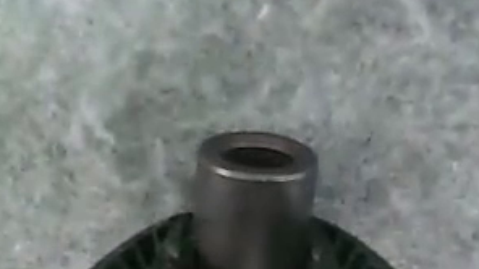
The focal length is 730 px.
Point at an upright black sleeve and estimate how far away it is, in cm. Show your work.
Pixel: (251, 203)
Opposite edges: (198, 249), (309, 258)
Apparent size = √((309 - 198)² + (258 - 249)²) = 111 px
Actual size ≈ 1.7 cm
Depth = focal length × actual size / apparent size = 730 × 1.7 / 111 = 11.2 cm
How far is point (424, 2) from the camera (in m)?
0.120
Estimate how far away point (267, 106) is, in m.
0.124
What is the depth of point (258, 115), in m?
0.124
